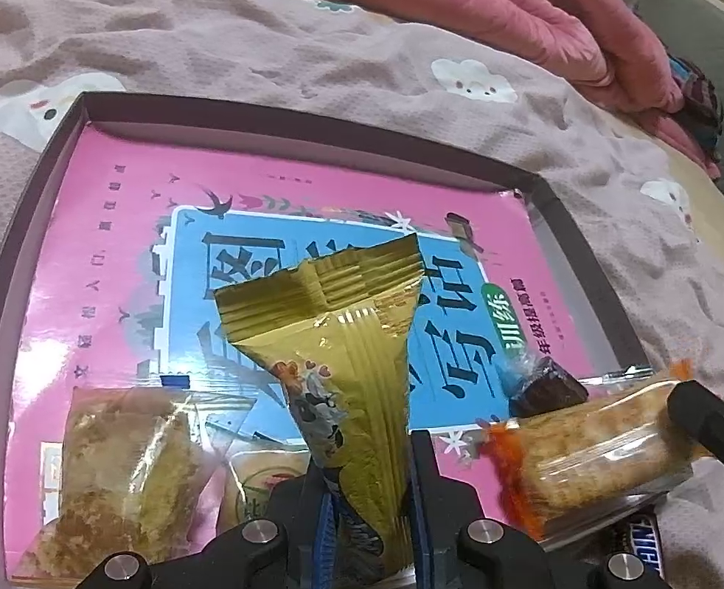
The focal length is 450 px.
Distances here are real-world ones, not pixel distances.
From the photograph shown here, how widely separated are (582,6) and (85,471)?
1032mm

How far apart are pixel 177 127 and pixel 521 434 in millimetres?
219

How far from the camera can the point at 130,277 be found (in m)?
0.167

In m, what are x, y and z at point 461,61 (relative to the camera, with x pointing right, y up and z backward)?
(0.099, 0.240, -0.416)

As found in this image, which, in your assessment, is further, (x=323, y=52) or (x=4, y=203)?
(x=323, y=52)

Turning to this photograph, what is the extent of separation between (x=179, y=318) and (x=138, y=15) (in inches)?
10.68

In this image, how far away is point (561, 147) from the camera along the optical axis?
391 millimetres

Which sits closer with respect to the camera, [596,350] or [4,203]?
[4,203]

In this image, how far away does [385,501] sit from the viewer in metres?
0.090

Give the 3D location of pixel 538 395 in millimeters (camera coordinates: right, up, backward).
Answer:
(75, -42, -181)

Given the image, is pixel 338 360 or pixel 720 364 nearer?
pixel 338 360

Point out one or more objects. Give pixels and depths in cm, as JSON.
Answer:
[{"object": "gold packet", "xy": [342, 353], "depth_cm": 8.4}, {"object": "crumbly cake", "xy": [120, 471], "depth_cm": 9.4}, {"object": "book", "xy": [128, 233], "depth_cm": 17.8}]

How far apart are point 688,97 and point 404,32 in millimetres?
1153

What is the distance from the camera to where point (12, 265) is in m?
0.127

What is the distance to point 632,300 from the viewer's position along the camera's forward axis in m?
0.287

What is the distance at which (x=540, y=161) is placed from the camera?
1.141 ft

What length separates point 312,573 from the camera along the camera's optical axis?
0.223 feet

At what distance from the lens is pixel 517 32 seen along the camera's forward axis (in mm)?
628
